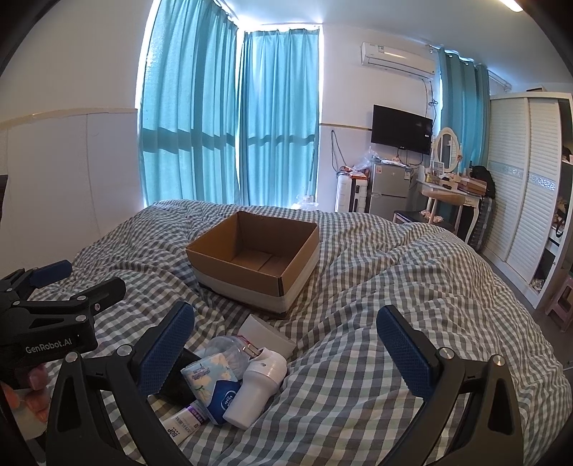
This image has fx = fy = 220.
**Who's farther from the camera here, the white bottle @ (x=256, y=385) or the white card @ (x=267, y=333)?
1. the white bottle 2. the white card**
2.

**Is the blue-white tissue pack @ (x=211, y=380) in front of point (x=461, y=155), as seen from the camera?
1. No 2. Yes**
2.

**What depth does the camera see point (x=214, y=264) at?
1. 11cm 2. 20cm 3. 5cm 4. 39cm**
4.

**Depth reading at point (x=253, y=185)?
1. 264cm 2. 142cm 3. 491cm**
1.

